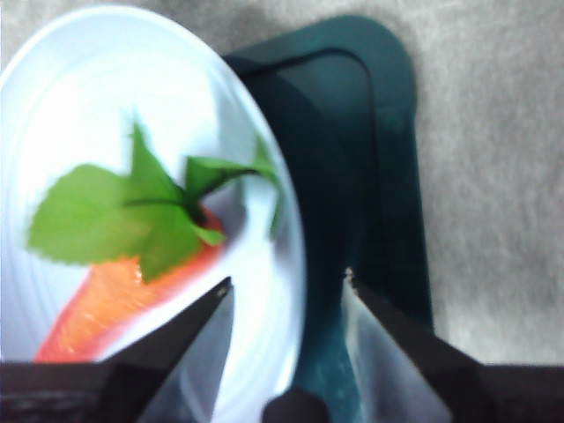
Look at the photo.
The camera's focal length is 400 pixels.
Where, right or left, would the carrot at x=96, y=307 be in a top-bottom flipped copy of the picture?
=> Left
If you stood where the camera is, facing the same way, which way, left or right, would you turn your head to look straight at the plate at x=53, y=105?
=> Left
